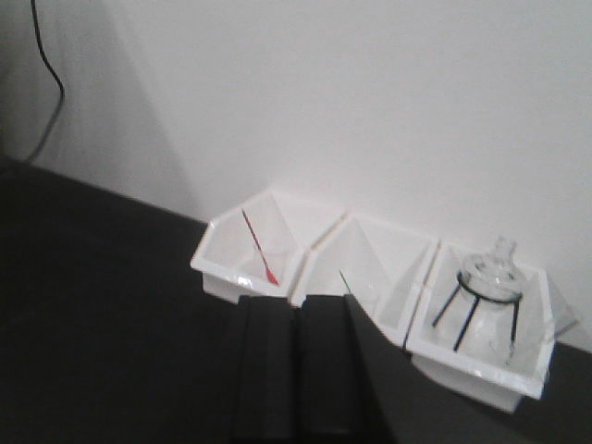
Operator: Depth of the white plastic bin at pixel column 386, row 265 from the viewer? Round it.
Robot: About 30 in.
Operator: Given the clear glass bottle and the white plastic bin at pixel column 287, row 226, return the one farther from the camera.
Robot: The white plastic bin.
